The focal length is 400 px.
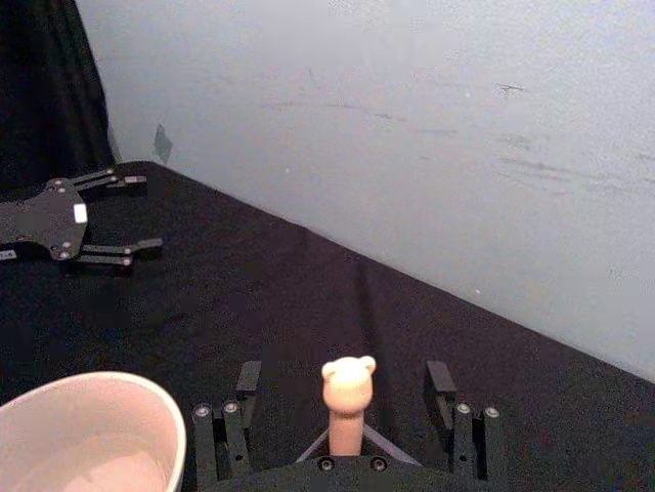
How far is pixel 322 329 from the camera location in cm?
40.5

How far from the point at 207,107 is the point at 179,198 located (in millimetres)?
154

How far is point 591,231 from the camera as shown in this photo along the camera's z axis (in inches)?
13.36

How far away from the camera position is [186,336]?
39.7cm

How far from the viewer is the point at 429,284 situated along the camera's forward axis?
46.1 cm

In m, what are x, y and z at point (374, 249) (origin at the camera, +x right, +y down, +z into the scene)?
(0.063, 0.004, 0.516)

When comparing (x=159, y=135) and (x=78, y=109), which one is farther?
(x=78, y=109)

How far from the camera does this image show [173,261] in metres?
0.511

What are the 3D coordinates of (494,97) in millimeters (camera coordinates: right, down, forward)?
(147, -129, 347)

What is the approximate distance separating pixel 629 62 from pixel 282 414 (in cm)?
36.4

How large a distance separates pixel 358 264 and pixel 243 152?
265 mm

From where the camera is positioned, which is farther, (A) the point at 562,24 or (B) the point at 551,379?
(B) the point at 551,379

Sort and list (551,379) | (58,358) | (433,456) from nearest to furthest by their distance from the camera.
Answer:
(433,456), (551,379), (58,358)

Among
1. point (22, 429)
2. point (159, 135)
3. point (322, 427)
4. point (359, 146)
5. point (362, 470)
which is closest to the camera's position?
point (362, 470)

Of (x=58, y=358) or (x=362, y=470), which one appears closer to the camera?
(x=362, y=470)

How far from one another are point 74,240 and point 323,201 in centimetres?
30.8

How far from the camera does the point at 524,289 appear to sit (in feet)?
1.318

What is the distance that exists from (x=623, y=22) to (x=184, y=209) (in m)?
0.562

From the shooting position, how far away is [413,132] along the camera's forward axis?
1.354 ft

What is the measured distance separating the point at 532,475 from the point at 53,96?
98.3 cm

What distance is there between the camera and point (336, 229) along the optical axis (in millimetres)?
548

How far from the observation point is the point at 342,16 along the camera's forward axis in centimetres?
41.3

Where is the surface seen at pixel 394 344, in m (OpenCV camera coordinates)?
(0.066, 0.094, 0.385)
